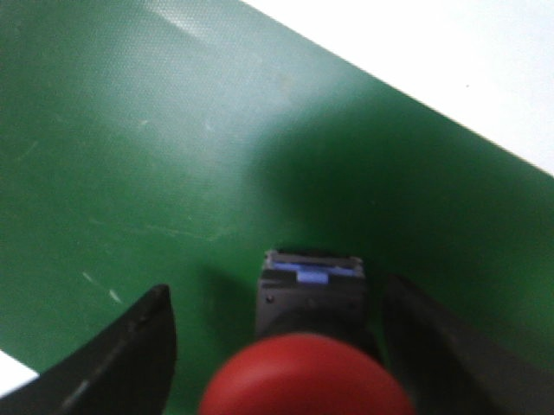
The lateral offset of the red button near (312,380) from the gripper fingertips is 0.004 m right.
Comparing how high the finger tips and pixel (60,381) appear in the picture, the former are higher.
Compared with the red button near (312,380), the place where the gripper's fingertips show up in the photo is higher.
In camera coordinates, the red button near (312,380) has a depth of 0.076 m.
